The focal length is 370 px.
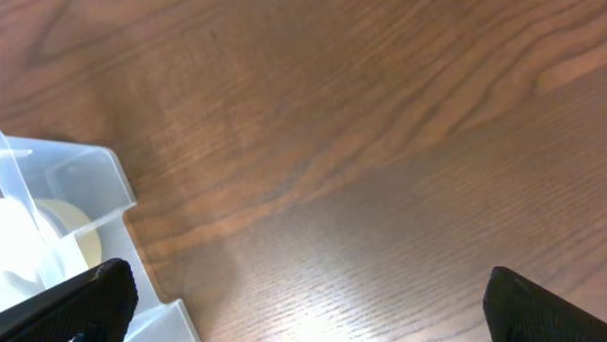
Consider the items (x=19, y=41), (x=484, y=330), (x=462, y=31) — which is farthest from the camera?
(x=19, y=41)

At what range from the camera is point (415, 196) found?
1.059 feet

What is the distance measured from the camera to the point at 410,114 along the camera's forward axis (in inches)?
12.47

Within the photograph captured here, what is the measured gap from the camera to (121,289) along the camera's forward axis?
0.09 m

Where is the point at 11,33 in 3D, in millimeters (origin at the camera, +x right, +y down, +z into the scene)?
(-293, -138, 361)

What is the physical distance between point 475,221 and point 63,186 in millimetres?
389

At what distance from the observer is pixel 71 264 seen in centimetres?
25.3

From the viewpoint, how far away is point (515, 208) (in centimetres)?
31.2

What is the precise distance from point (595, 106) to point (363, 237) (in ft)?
0.72

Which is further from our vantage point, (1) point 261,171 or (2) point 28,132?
(2) point 28,132

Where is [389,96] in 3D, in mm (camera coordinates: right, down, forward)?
(76, -65, 318)

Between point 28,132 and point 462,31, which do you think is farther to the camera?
point 28,132

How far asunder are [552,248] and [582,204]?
0.04m

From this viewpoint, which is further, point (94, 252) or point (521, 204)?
point (94, 252)

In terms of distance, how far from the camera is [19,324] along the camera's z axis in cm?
6.7

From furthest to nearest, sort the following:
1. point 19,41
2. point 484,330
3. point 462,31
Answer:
point 19,41
point 484,330
point 462,31

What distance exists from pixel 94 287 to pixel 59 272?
19.0 centimetres

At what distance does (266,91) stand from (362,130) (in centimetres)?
9.3

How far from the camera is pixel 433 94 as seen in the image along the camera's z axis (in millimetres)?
312

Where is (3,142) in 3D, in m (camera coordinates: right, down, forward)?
(-0.189, -0.018, 0.230)

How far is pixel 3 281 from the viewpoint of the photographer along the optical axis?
346mm

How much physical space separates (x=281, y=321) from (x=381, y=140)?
194 mm

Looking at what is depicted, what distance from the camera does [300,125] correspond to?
0.33 metres
